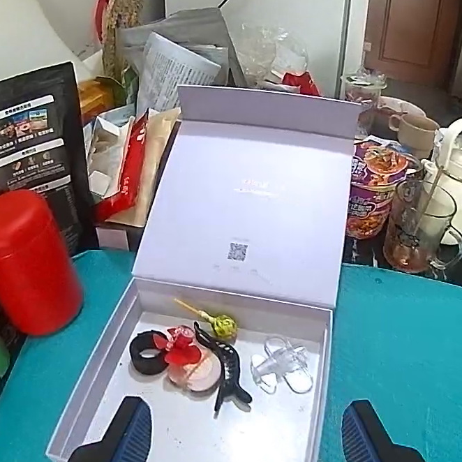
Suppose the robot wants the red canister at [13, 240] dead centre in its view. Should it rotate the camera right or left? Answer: Left
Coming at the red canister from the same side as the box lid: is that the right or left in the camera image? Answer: Right
